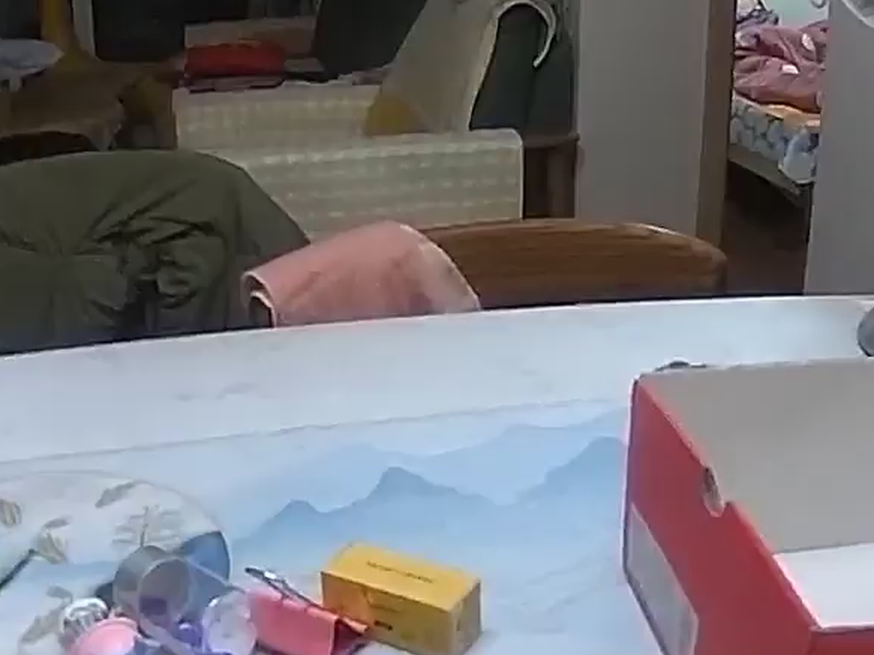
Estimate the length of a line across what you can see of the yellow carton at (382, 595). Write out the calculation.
Real size ≈ 7.8 cm
Edge pixels: (321, 578), (479, 624)
Size in pixels = √((479 − 321)² + (624 − 578)²) = 165 px
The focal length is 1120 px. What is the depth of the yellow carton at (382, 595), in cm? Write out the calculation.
Depth = focal length × real size ÷ size in pixels = 1120 × 7.8 ÷ 165 = 52.9 cm
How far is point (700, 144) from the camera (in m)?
2.45
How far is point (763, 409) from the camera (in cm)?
54.6
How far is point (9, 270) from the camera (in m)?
1.33
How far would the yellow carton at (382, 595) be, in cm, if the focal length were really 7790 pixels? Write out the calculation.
Depth = focal length × real size ÷ size in pixels = 7790 × 7.8 ÷ 165 = 368.3 cm
